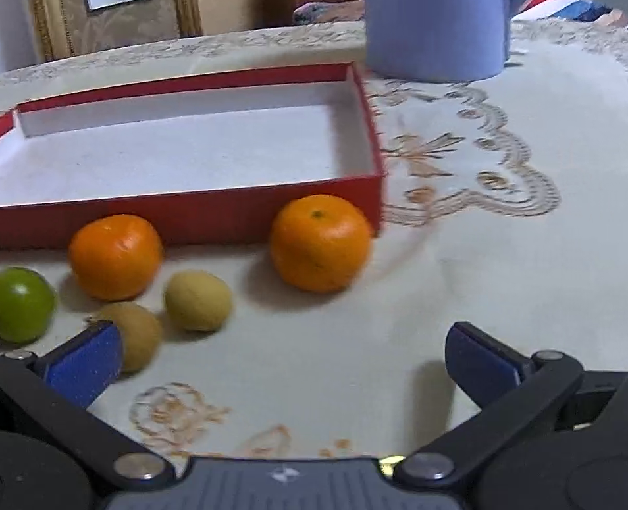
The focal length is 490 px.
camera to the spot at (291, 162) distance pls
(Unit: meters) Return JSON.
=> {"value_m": 0.314}
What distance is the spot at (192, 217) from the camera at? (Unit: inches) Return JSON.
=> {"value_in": 9.2}
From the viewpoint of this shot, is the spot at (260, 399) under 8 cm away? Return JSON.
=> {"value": false}
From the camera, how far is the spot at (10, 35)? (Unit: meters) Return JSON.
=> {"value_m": 0.903}
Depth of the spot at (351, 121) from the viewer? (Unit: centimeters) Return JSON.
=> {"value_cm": 35.8}
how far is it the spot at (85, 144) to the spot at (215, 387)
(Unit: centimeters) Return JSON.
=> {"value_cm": 28.8}
